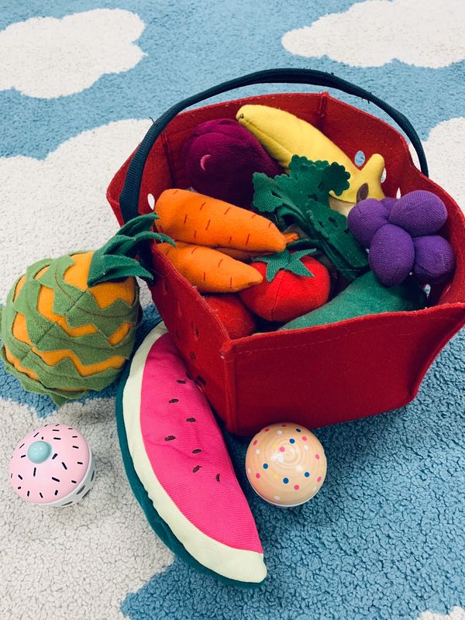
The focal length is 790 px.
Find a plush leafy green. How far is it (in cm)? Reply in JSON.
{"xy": [312, 209], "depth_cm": 67.8}
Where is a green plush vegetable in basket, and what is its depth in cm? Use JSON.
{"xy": [364, 302], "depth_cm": 64.2}
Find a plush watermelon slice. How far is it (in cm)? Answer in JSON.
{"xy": [184, 465], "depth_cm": 63.0}
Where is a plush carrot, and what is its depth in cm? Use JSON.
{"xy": [215, 223], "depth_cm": 65.2}
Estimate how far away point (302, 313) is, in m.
0.656
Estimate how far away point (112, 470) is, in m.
0.694
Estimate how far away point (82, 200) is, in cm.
88.3
